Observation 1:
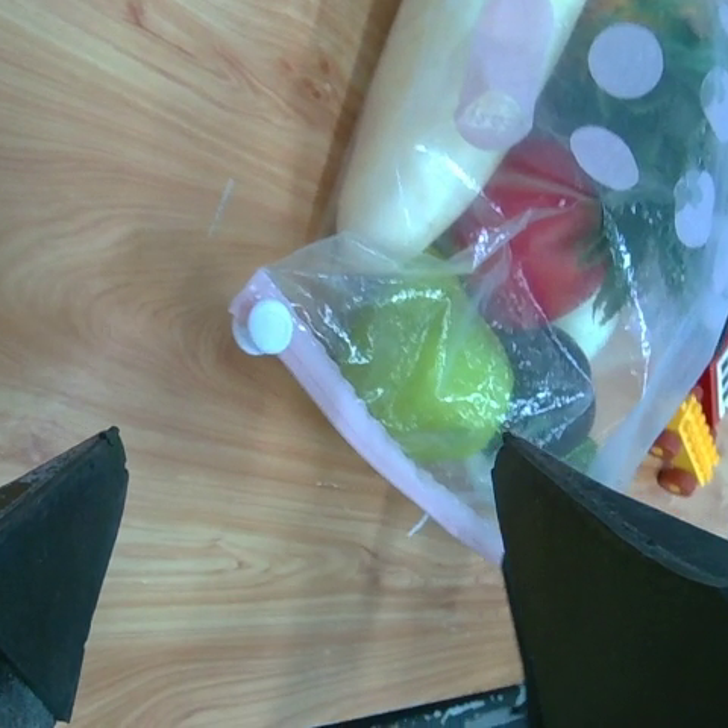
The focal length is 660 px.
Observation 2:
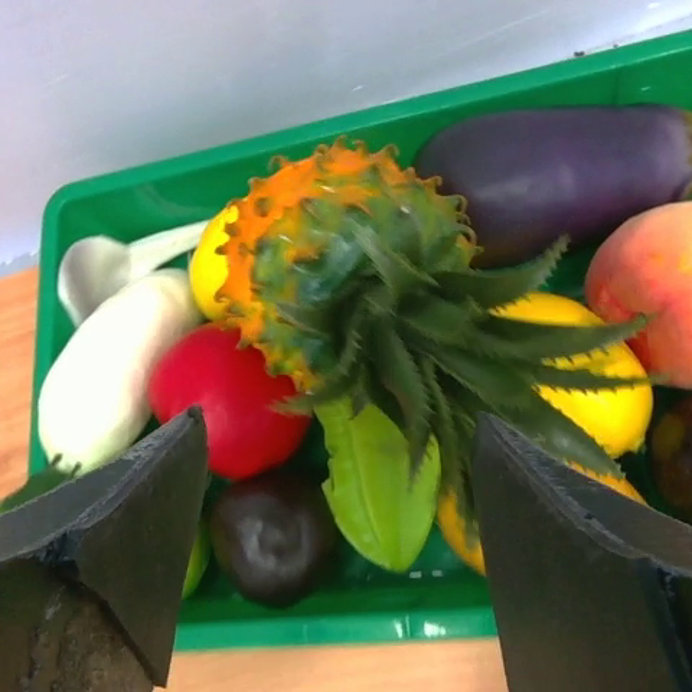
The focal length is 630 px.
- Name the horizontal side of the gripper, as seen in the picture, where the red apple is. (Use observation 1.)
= right
